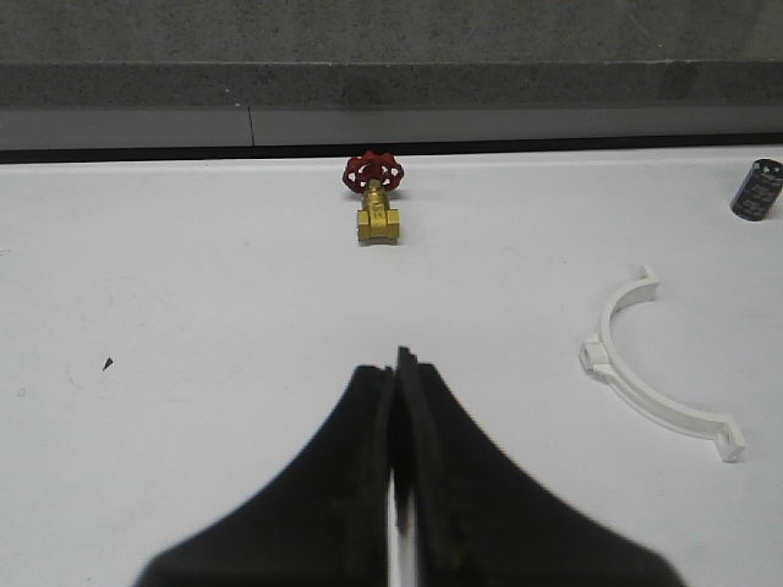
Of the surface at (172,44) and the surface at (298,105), the surface at (298,105) is lower.
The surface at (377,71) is nine centimetres above the work surface.
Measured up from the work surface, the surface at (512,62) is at ten centimetres.
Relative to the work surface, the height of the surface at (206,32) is ten centimetres.
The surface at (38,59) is ten centimetres above the work surface.
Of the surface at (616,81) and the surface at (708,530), the surface at (616,81) is higher.
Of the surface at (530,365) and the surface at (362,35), the surface at (530,365) is lower.
